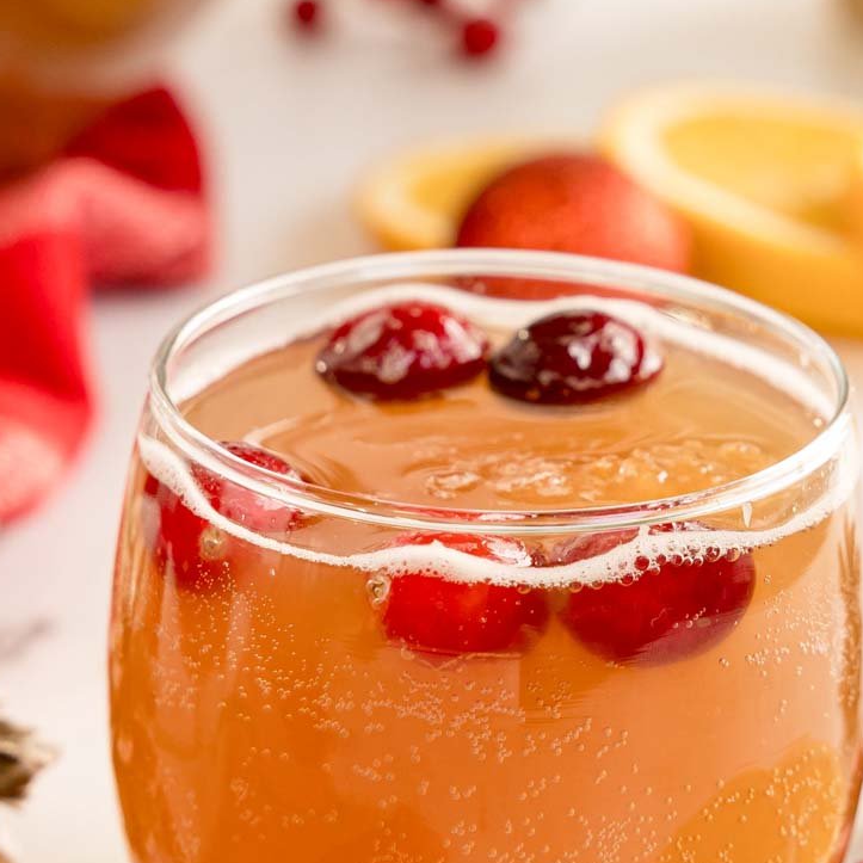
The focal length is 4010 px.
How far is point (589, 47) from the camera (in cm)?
74.2
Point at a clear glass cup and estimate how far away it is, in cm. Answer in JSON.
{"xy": [505, 766], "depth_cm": 39.8}
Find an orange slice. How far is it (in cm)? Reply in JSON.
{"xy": [763, 195], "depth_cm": 62.9}
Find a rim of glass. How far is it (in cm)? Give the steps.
Location: (516, 269)
Edges: (148, 377), (844, 390)
Apparent size = √((844 - 148)² + (390 - 377)²) = 696 px
Real size ≈ 7.5 cm
Distance from the camera = focal length × real size / apparent size = 4010 × 7.5 / 696 = 43.2 cm
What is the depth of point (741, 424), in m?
0.434
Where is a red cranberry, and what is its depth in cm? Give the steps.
Location: (659, 599)
Edges: (562, 614), (753, 586)
Apparent size = √((753 - 562)² + (614 - 586)²) = 193 px
Real size ≈ 1.9 cm
Distance from the camera = focal length × real size / apparent size = 4010 × 1.9 / 193 = 39.5 cm
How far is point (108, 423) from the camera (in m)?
0.573
